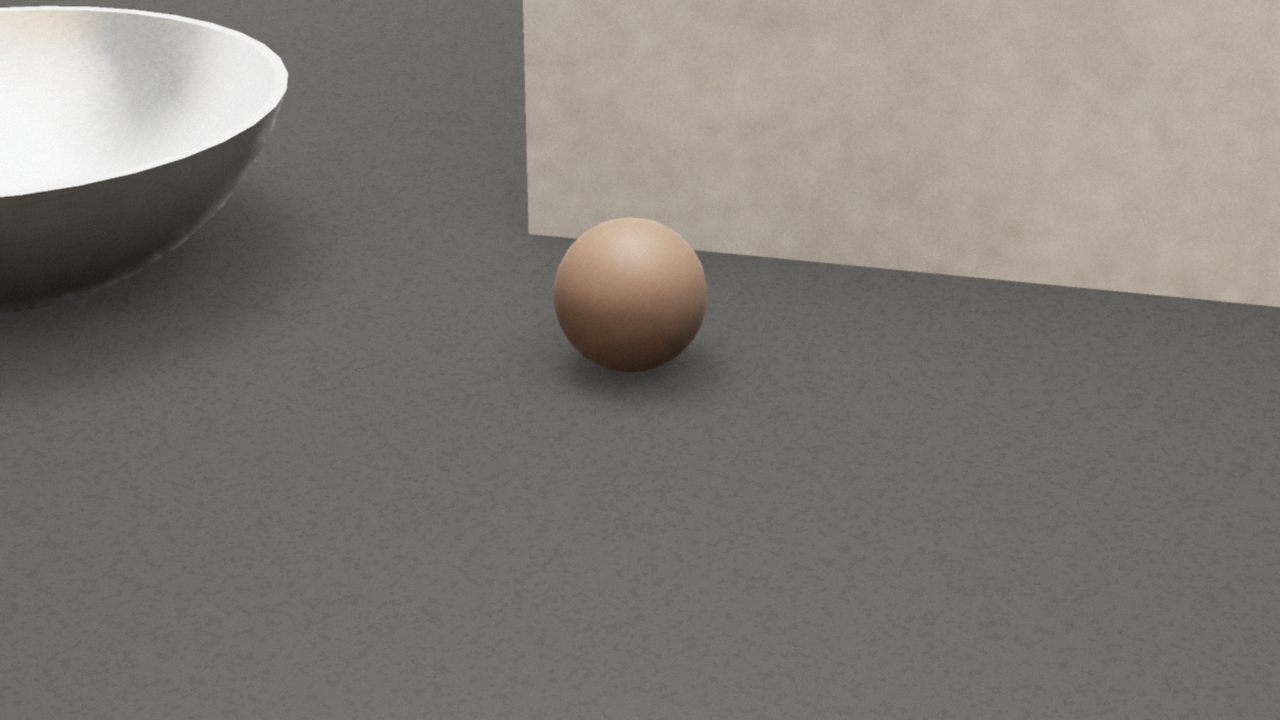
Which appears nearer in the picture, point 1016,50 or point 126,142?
point 1016,50

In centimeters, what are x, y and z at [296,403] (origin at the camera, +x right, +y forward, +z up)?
(-8.0, 51.8, -1.0)

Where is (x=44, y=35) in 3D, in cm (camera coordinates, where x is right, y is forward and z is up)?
(-17.3, 64.5, 9.4)

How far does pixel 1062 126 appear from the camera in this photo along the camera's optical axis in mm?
562

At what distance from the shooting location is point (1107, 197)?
0.566 meters

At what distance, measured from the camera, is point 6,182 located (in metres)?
0.632

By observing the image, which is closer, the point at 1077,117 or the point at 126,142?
the point at 1077,117

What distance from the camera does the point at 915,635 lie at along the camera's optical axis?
0.427m

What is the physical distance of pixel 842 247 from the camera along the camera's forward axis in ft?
1.938

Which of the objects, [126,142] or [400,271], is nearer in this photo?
[400,271]

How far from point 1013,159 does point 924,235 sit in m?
0.032

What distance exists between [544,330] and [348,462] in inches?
3.19

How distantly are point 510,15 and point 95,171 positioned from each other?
0.701 feet

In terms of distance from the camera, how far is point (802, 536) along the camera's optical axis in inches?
18.16

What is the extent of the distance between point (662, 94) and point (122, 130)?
0.163 m

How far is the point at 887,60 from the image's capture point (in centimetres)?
56.6

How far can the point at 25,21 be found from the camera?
2.113 ft

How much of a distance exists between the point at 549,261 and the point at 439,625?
183 millimetres

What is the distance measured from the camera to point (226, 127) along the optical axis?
61.4 cm

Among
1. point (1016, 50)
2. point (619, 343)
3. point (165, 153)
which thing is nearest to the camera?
point (619, 343)

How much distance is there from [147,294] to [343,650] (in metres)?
0.184

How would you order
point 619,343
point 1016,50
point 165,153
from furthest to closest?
point 165,153 → point 1016,50 → point 619,343

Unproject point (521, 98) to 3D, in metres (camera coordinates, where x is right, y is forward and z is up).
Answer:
(-0.038, 0.718, 0.085)
